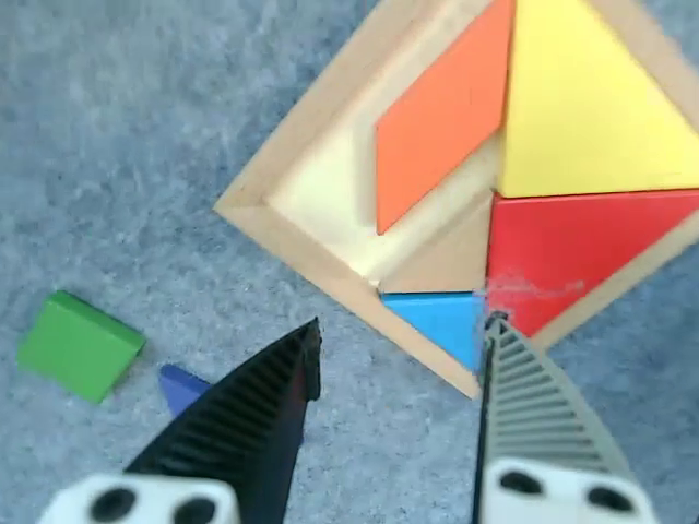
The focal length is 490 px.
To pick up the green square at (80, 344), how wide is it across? approx. 3.5 centimetres
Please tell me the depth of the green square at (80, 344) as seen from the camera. approx. 17.7 centimetres
